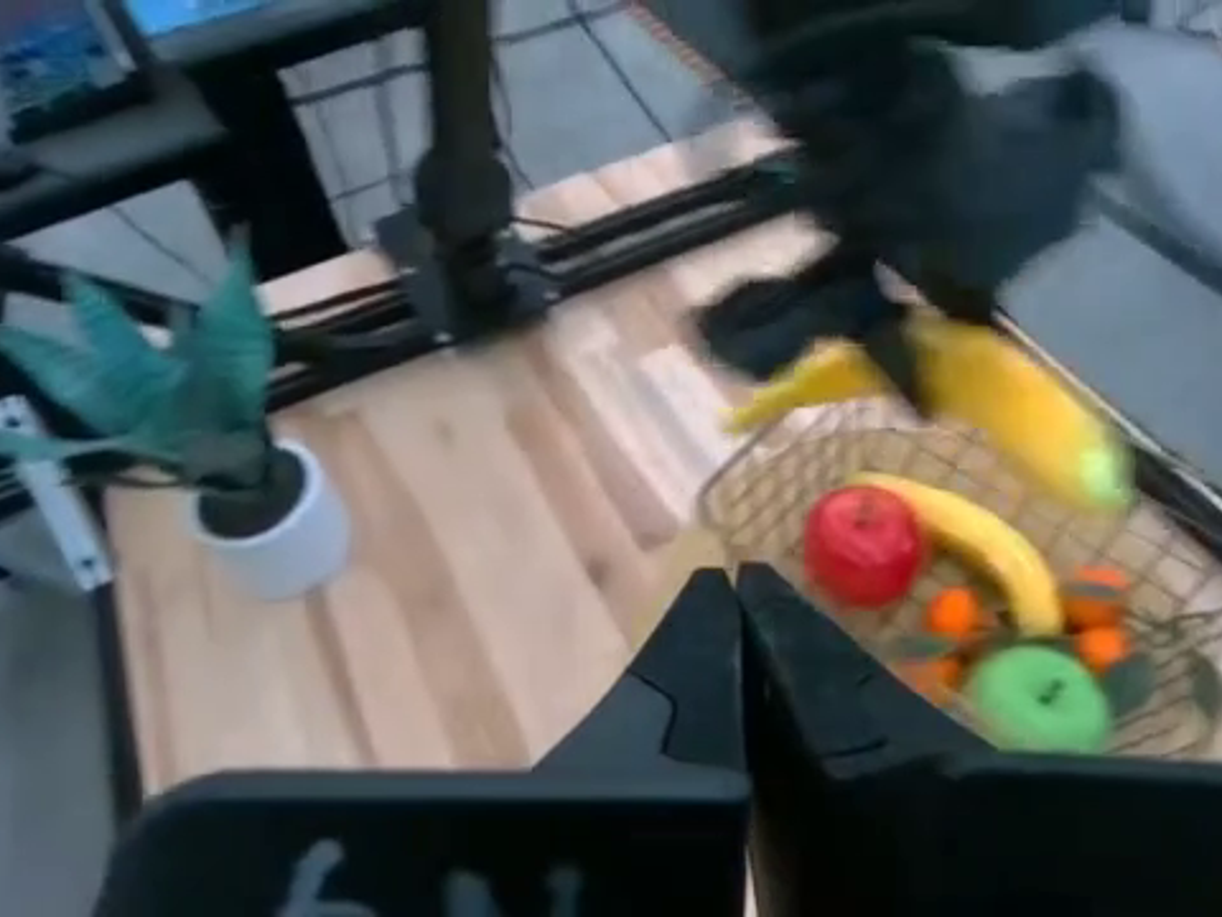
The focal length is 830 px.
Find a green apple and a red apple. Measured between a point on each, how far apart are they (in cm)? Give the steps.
Green apple: pixel (1034, 696), depth ≈ 47.7 cm
Red apple: pixel (866, 538), depth ≈ 54.2 cm
Gap in the image plane ≈ 11.8 cm
Depth gap = 54.2 - 47.7 = 6.5 cm
Total distance = sqrt(gap in the image plane^2 + depth gap^2) = sqrt(11.8^2 + 6.5^2) = 13.5 cm
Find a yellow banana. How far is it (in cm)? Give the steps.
Pixel: (963, 523)
Edges: (900, 477), (1063, 619)
Apparent span = sqrt((1063 - 900)^2 + (619 - 477)^2) = 216 px
Physical span ≈ 14.3 cm
Depth = focal length * physical span / apparent span = 830 * 14.3 / 216 = 54.9 cm
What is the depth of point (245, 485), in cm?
56.3
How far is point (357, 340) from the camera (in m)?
0.77
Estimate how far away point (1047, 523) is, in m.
0.63
